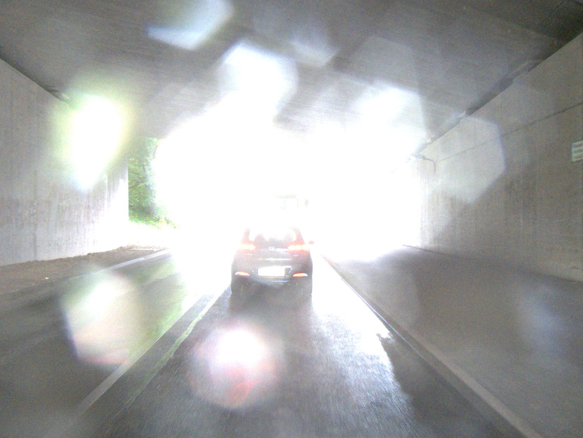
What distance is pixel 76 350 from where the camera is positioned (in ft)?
24.1

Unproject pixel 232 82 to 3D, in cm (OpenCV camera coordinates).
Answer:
(-188, -413, 1964)

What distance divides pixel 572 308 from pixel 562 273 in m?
5.40

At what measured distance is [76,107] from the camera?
906 inches

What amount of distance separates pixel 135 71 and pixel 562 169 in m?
12.2

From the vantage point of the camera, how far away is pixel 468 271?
16.5m

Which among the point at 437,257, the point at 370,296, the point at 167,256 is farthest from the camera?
the point at 167,256

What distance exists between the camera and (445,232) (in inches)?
990

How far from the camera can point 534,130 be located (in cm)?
1621

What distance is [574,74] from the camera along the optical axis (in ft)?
46.1

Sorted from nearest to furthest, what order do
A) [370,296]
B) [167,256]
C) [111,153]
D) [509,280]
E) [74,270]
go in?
[370,296]
[509,280]
[74,270]
[167,256]
[111,153]

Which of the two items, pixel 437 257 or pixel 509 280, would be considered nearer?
pixel 509 280

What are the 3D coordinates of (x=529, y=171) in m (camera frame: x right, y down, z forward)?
(6.38, -1.22, 16.60)

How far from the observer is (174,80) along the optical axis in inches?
767

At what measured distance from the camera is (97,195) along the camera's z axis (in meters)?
24.7

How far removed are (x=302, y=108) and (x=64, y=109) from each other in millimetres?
8375

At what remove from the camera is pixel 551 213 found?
15.3 metres

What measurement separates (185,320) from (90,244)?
15379mm

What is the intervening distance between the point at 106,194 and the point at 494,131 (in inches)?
617

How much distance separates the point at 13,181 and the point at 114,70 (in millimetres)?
4310

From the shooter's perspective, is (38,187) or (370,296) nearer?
(370,296)

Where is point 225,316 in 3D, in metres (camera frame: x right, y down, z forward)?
(-1.06, 1.49, 9.87)

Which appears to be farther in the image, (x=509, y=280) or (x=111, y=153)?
(x=111, y=153)
